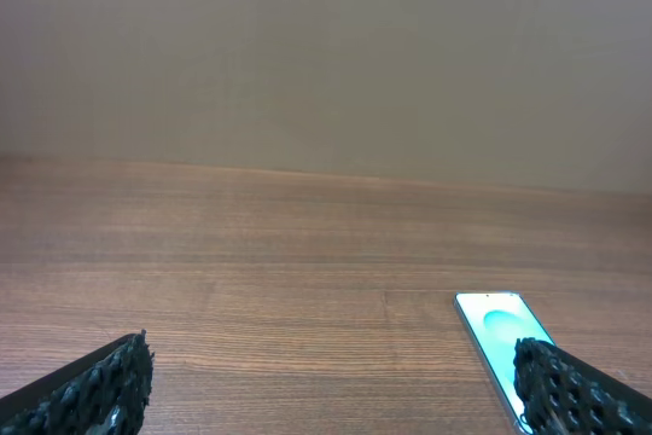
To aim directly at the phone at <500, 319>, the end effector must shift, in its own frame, down.
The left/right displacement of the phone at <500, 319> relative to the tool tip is 146 mm to the right.
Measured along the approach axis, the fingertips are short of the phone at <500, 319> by 211 mm.
